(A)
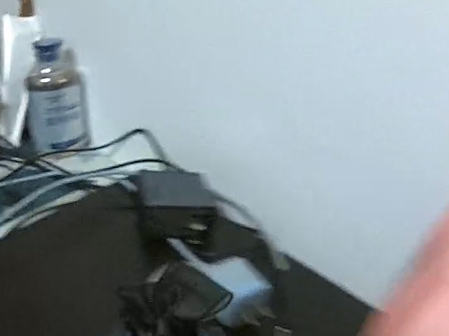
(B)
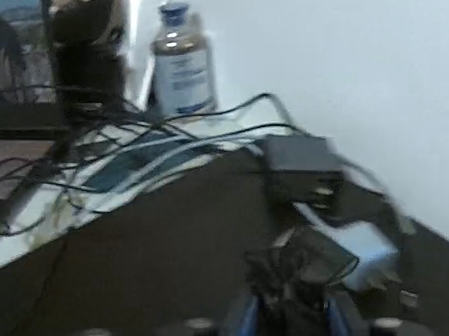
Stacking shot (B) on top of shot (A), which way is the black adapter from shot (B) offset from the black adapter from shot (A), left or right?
Right
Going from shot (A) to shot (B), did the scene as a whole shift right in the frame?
Yes
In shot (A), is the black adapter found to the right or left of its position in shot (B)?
Left
